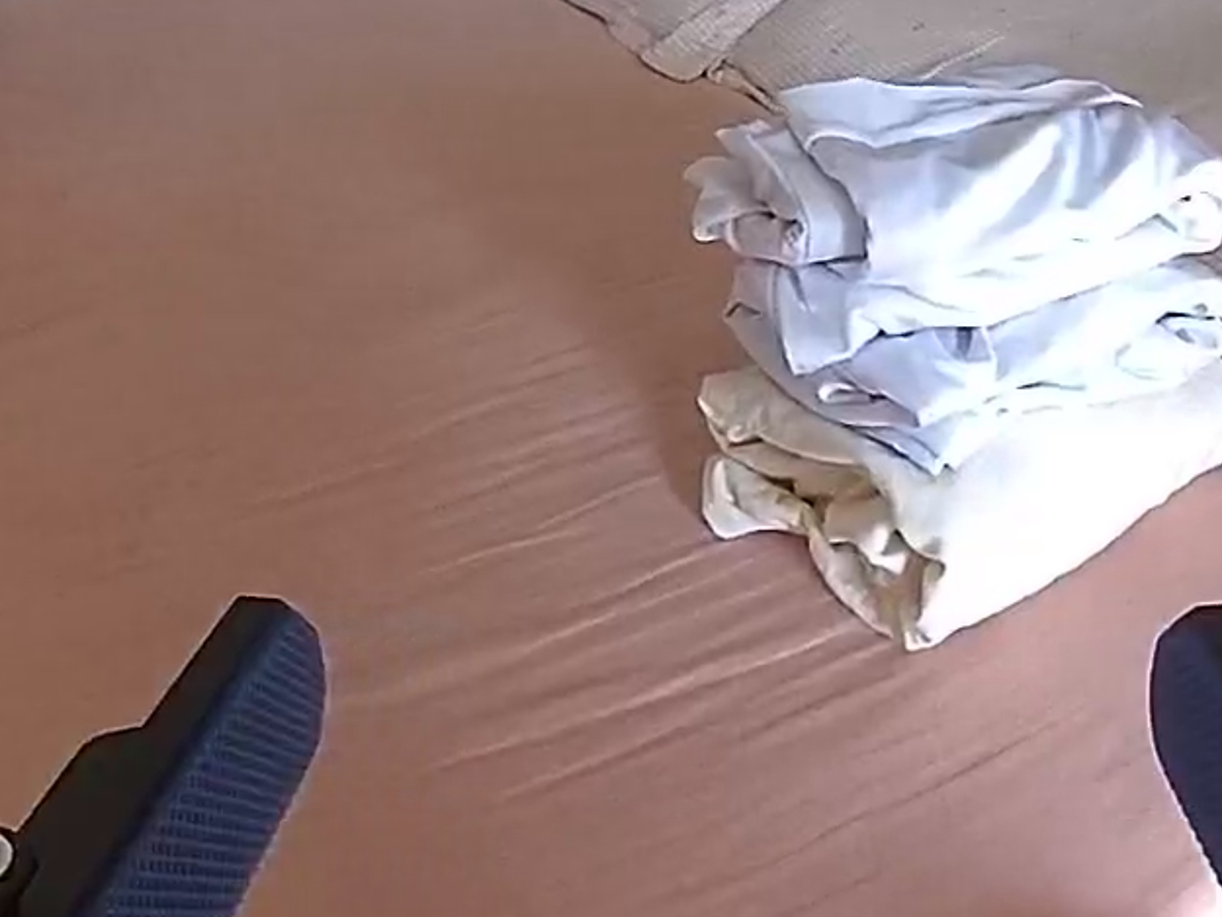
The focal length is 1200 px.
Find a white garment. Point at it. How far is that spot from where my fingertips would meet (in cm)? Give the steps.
Where the fingertips would meet: pixel (728, 595), depth: about 13.1 cm
White garment: pixel (925, 554), depth: about 40.1 cm
Forward = object depth - fingertip depth = 40.1 - 13.1 = 27.0 cm
Right of the fingertips: about 6.7 cm
Down from the fingertips: about 5.8 cm
Distance = sqrt(forward^2 + right^2 + down^2) = sqrt(27.0^2 + 6.7^2 + 5.8^2) = 28.4 cm
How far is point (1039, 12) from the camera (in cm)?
87.6
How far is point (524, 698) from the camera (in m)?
0.43
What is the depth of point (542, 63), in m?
0.96
